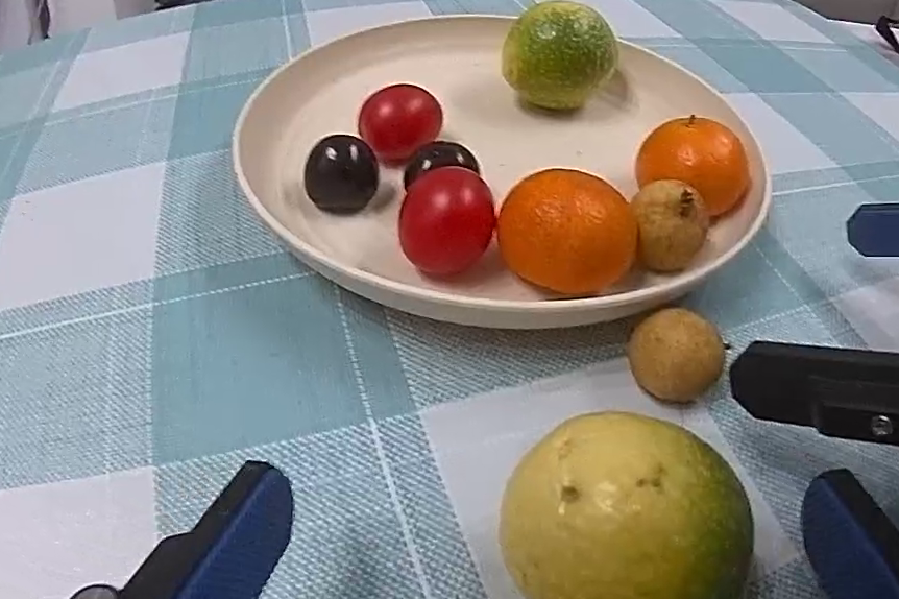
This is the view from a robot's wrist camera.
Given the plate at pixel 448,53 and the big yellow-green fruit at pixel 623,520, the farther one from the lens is the plate.
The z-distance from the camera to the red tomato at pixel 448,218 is 17.7cm.
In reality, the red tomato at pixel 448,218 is 2.8cm wide.
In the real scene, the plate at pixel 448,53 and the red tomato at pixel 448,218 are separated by 14.5cm, point to point.
